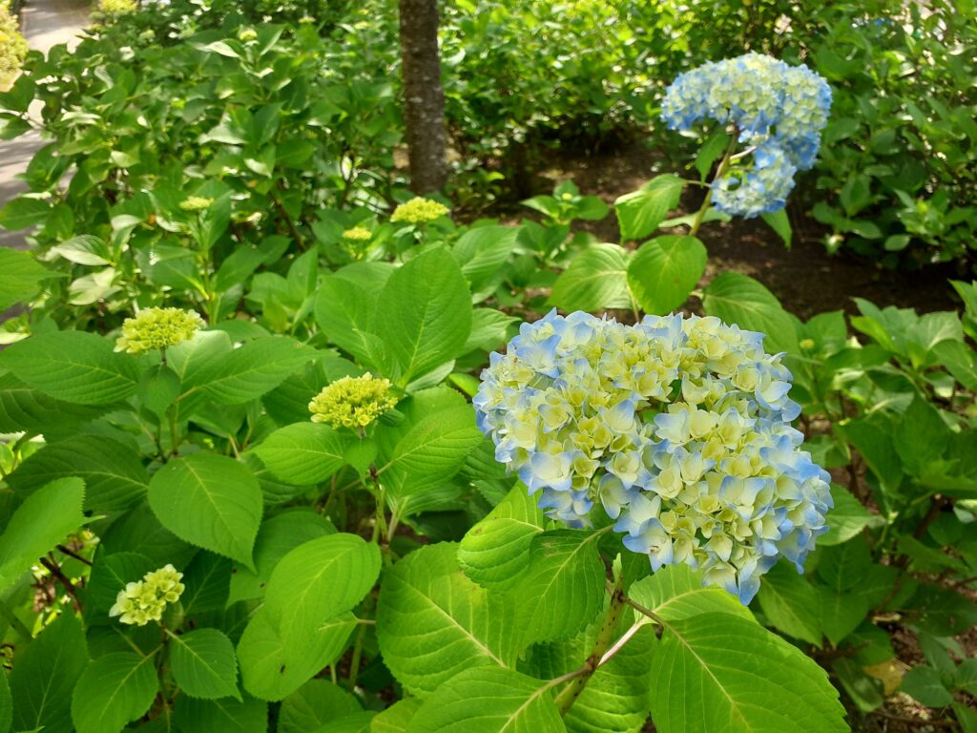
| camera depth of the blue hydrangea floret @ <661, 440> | 47.5 cm |
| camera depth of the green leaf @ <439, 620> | 58.5 cm |
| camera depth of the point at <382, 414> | 59.2 cm |
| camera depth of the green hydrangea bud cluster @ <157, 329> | 64.5 cm |
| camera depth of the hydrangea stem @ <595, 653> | 53.6 cm |
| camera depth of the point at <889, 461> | 89.1 cm |
